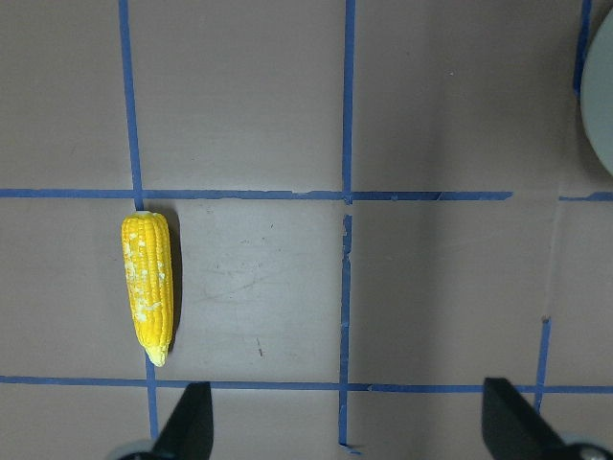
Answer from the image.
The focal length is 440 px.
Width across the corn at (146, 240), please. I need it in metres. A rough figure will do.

A gripper closing on the corn at (146, 240) needs an opening of about 0.05m.

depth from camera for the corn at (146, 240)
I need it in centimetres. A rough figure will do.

From the viewpoint of this photo, the corn at (146, 240) is 46cm away.

